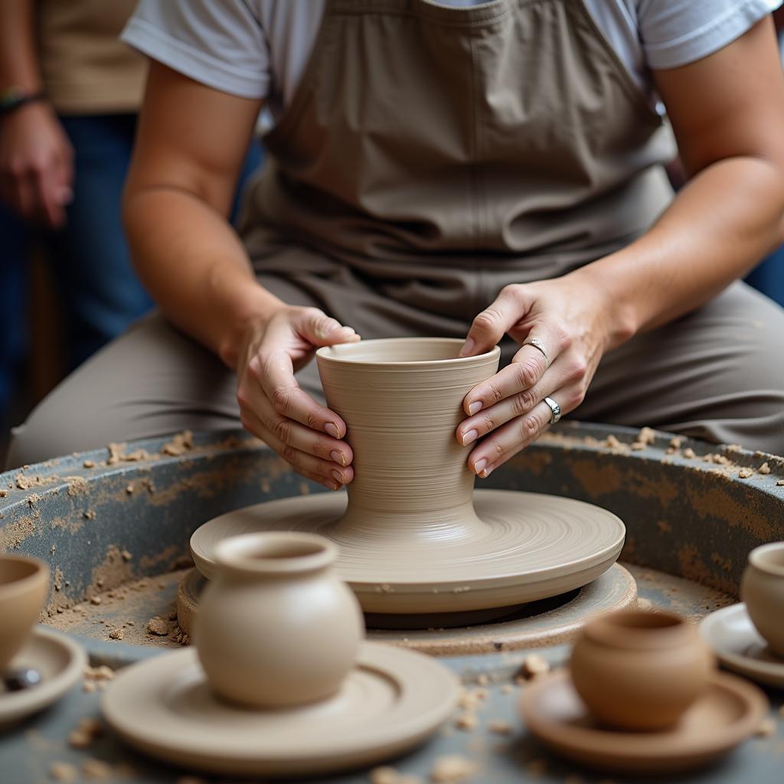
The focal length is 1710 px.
Prompt: how long is the brown terracotta pot at x=405, y=436 actually, not in the image
Measure in cm.
Response: about 17.1 centimetres

Prompt: real length of the small clay dish at x=281, y=733? Measure in cm.
Response: about 22.0 centimetres

Prompt: What's the minimum gripper opening that fits around the small clay pot at x=276, y=622? Measure in cm.
Response: about 11.1 centimetres

Prompt: From where the camera stands, is the brown terracotta pot at x=405, y=436 or the small clay dish at x=281, y=733 closer?
Response: the small clay dish

Prompt: how far away is the small clay pot at x=276, y=622 from the camera in this shot
Measure in cm.
Response: about 108.0 centimetres

